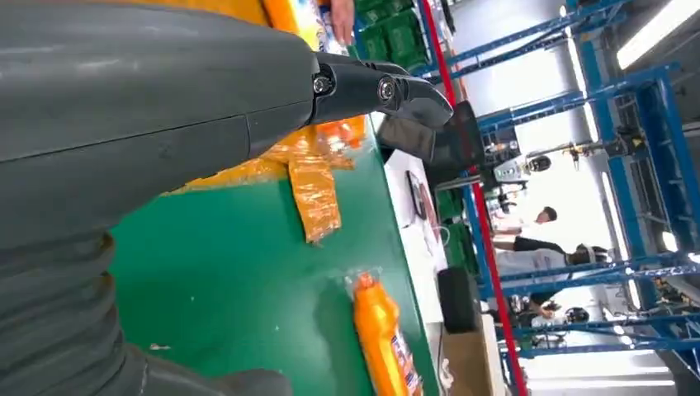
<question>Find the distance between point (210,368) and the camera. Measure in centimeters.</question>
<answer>32.7cm</answer>
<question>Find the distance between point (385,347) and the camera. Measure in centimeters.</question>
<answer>56.0cm</answer>
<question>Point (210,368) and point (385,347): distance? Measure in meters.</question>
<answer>0.306m</answer>
